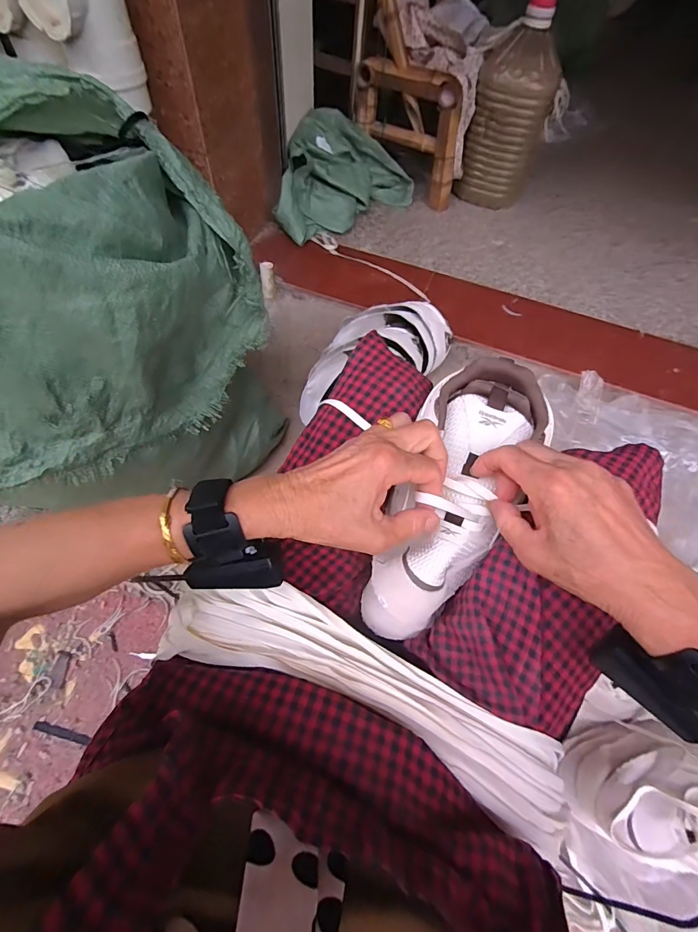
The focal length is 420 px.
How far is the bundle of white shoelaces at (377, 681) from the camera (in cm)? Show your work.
Edge pixels: (178, 599), (564, 801)
Physical size ≈ 34.5 cm
Size in the image = √((564 − 178)² + (801 − 599)²) = 436 px
Distance from the camera = focal length × physical size / size in the image = 420 × 34.5 / 436 = 33.2 cm
